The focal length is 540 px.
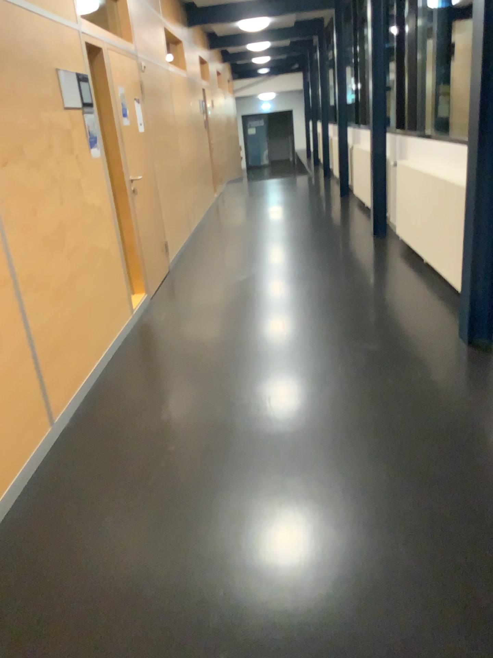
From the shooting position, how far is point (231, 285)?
4910mm

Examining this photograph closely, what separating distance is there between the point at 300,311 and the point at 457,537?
2.44 m

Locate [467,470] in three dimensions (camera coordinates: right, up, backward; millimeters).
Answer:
(897, -600, -2195)

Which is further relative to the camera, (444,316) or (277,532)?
(444,316)

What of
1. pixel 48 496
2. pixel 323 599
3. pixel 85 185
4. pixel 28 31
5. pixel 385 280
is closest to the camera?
pixel 323 599

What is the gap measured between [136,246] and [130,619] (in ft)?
10.8

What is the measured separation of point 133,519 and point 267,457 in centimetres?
63

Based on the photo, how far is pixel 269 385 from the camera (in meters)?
3.06

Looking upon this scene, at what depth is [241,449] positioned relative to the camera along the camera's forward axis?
250 centimetres

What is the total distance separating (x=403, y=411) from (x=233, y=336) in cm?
146

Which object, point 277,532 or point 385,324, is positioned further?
point 385,324

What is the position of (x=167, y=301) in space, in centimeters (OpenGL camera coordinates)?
(-68, 18, -471)

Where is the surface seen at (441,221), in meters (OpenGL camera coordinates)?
(1.47, 0.75, -4.06)

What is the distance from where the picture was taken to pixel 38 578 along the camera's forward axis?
1.88 meters

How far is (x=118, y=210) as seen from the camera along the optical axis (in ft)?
13.4

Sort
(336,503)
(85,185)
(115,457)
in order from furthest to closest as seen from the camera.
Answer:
(85,185), (115,457), (336,503)

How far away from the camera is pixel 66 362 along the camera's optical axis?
298 centimetres

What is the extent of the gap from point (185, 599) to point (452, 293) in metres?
3.16

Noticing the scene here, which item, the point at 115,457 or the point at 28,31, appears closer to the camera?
the point at 115,457

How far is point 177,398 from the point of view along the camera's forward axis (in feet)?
9.91

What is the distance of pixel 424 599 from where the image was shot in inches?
64.8

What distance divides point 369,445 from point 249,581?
2.97 feet

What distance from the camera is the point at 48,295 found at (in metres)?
2.79
